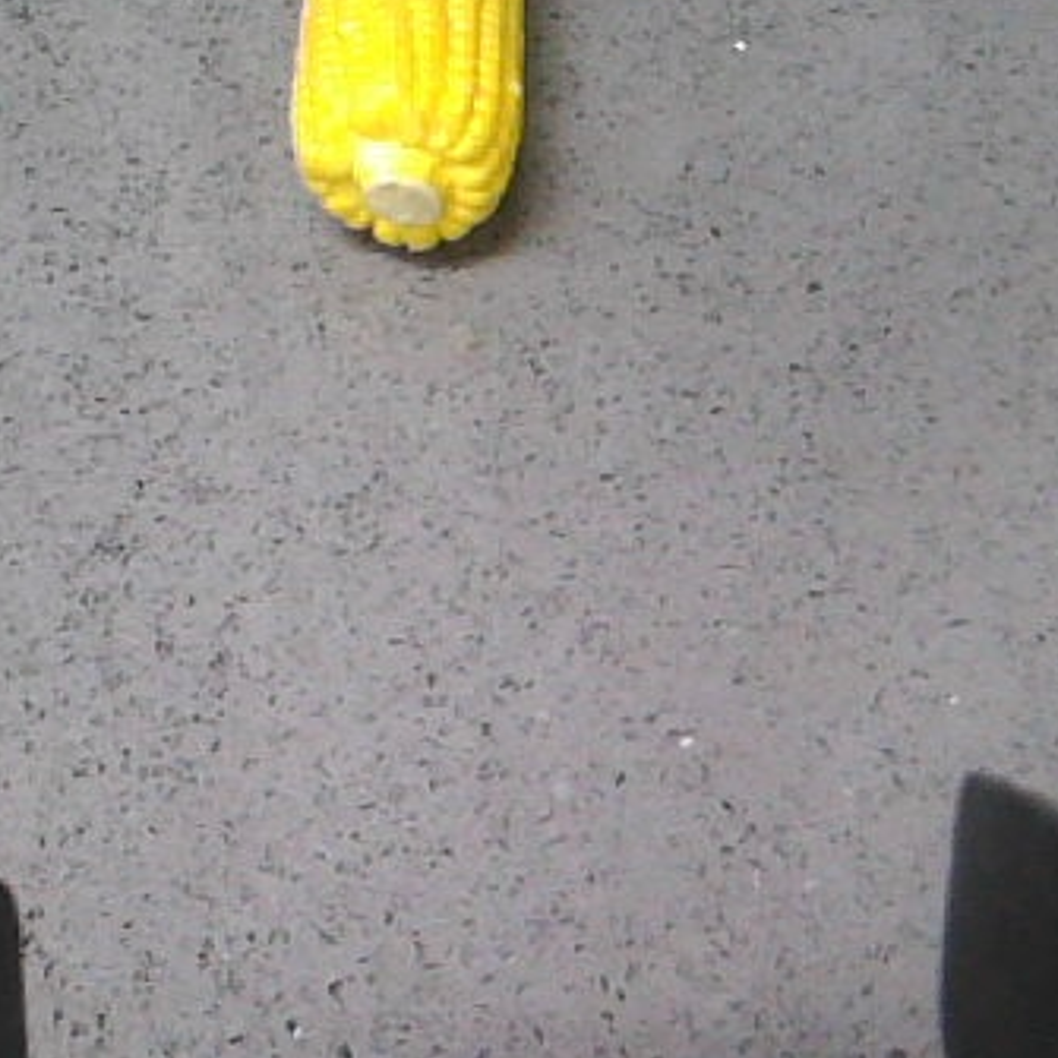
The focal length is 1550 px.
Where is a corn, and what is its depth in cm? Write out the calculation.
Position in the image: (405, 90)
Edge pixels: (301, 28), (522, 28)
Size in the image = 522 - 301 = 221 px
Actual size ≈ 5.0 cm
Distance from the camera = focal length × actual size / size in the image = 1550 × 5.0 / 221 = 35.1 cm
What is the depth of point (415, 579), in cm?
31.7
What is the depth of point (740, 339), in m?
0.352
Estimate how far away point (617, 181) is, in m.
0.378
